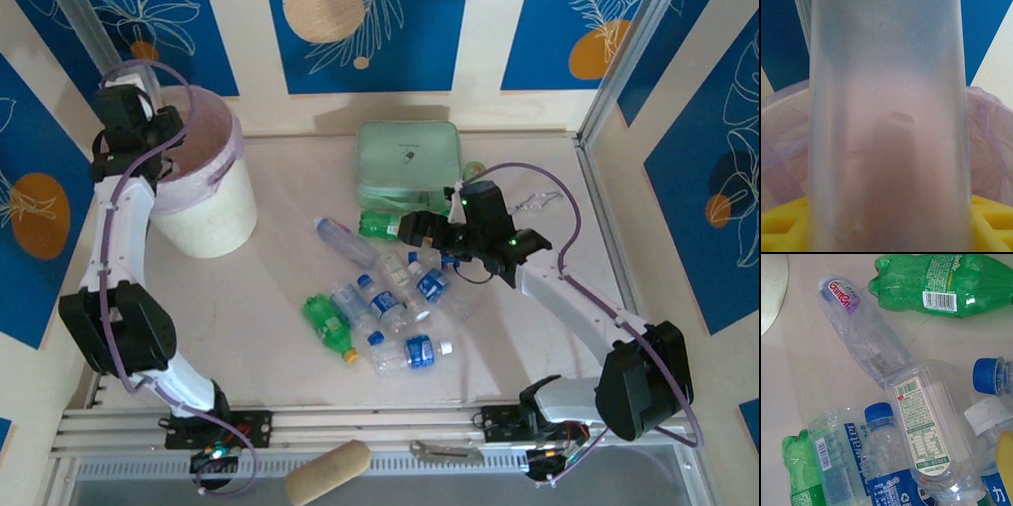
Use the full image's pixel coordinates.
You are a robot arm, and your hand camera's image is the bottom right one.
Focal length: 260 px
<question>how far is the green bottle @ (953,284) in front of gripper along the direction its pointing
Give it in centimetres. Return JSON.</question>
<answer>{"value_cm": 14.4}</answer>
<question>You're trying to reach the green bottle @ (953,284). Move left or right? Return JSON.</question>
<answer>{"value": "right"}</answer>
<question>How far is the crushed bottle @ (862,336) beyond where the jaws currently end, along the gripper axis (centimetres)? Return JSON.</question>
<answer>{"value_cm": 18.4}</answer>
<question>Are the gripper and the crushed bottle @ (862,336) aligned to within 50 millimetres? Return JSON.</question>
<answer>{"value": true}</answer>
